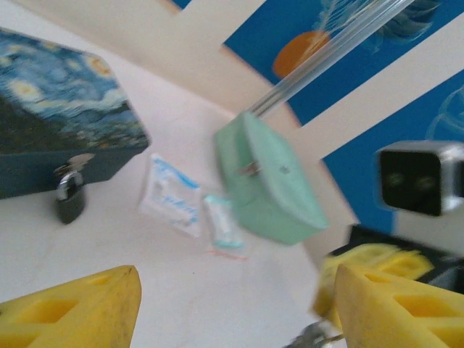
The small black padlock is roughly 0.027m across.
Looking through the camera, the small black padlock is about 0.259m away.
